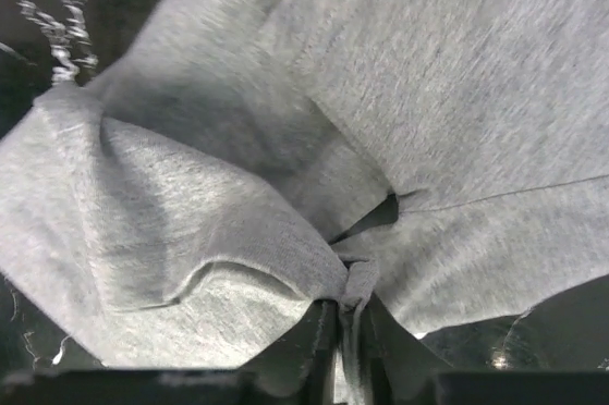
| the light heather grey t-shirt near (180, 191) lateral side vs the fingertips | left |
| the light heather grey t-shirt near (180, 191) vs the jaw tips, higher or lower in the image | higher |
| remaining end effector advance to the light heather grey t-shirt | 0.041 m |
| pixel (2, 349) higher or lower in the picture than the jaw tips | lower |
